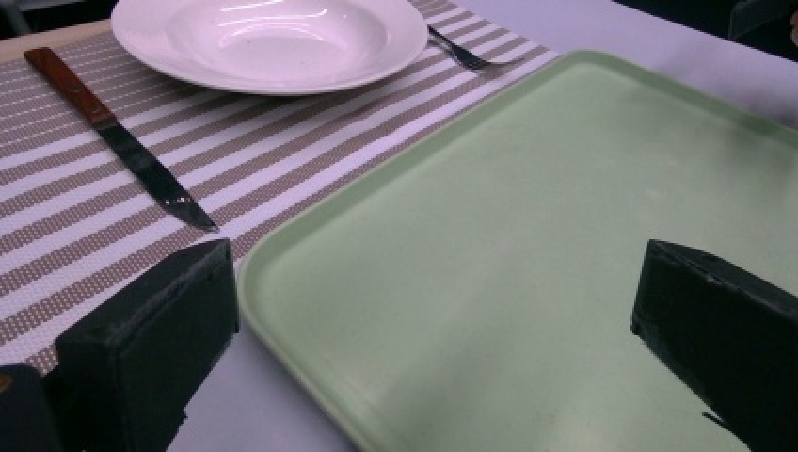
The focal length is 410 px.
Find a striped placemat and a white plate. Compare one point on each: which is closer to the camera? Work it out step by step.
Striped placemat: pixel (262, 153), depth ≈ 23.9 cm
White plate: pixel (283, 48), depth ≈ 30.9 cm
Depths: 23.9 < 30.9
Closer to the camera: striped placemat
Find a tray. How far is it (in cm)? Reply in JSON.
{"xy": [439, 292], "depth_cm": 18.6}
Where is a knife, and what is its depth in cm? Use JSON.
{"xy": [164, 189], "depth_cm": 20.9}
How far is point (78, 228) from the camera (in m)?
0.19
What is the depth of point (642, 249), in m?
0.22
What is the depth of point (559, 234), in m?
0.22
